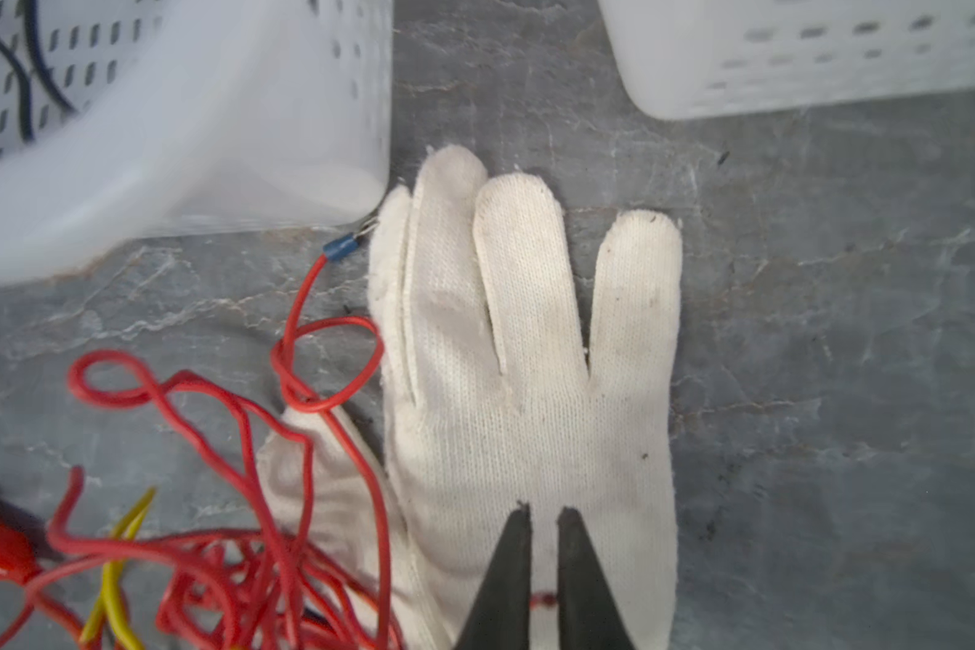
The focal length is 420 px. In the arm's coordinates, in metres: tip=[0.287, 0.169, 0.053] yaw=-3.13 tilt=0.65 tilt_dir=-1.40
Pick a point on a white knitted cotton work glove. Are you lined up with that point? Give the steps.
White knitted cotton work glove: pixel (522, 358)
Spot straight below the gripper: (550, 495)
Offset right in the image ≈ -0.009 m
Offset up in the image ≈ 0.038 m
Image right, in the arm's axes = (cos(yaw), sin(yaw)) = (cos(-3.13), sin(-3.13)) = (-1.000, -0.012)
Image up, in the arm's axes = (-sin(yaw), cos(yaw)) = (0.012, -1.000)
Move = offset right * image right + offset up * image up = -0.009 * (-1.000, -0.012) + 0.038 * (0.012, -1.000) = (0.009, -0.038) m
Goal = tip + move = (0.287, 0.169) + (0.009, -0.038) = (0.296, 0.131) m
Length of the move = sqrt(0.009^2 + (-0.038)^2) = 0.039 m
Lined up (within 0.02 m)? 0.039 >= 0.02, so no
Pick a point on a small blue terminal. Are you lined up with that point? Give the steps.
Small blue terminal: pixel (340, 244)
Spot straight below the gripper: (550, 495)
Offset right in the image ≈ -0.074 m
Offset up in the image ≈ 0.077 m
Image right, in the arm's axes = (cos(yaw), sin(yaw)) = (cos(-3.13), sin(-3.13)) = (-1.000, -0.012)
Image up, in the arm's axes = (-sin(yaw), cos(yaw)) = (0.012, -1.000)
Move = offset right * image right + offset up * image up = -0.074 * (-1.000, -0.012) + 0.077 * (0.012, -1.000) = (0.075, -0.076) m
Goal = tip + move = (0.287, 0.169) + (0.075, -0.076) = (0.362, 0.093) m
Length of the move = sqrt(0.075^2 + (-0.076)^2) = 0.107 m
Lined up (within 0.02 m)? 0.107 >= 0.02, so no
